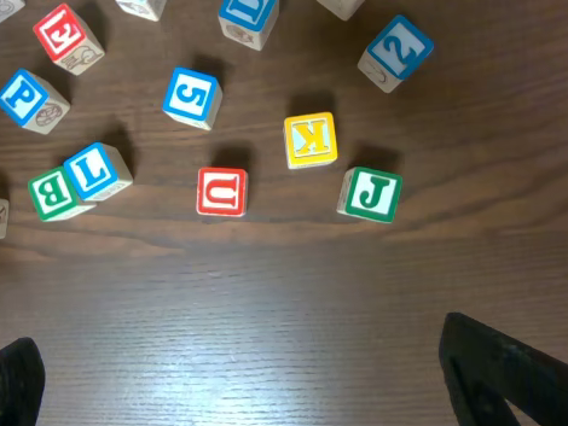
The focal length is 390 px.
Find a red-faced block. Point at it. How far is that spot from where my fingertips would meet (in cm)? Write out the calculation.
Where the fingertips would meet: pixel (226, 359), depth ≈ 9.5 cm
Red-faced block: pixel (221, 200), depth ≈ 25.2 cm
Ahead = object depth - fingertip depth = 25.2 - 9.5 = 15.7 cm
Right of the fingertips ≈ -0.3 cm
Down from the fingertips ≈ -4.4 cm
Straight-line distance = √(ahead² + right² + down²) = √(15.7² + (-0.3)² + (-4.4)²) = 16.3 cm
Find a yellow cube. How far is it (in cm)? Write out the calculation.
Pixel: (309, 128)
Edge pixels: (307, 114), (314, 166)
Apparent span = √((314 - 307)² + (166 - 114)²) = 52 px
Real span ≈ 3.2 cm
Distance from the camera = focal length · real span / apparent span = 390 · 3.2 / 52 = 24.0 cm
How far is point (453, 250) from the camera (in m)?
0.264
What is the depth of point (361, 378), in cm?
27.4
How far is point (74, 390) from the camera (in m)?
0.302
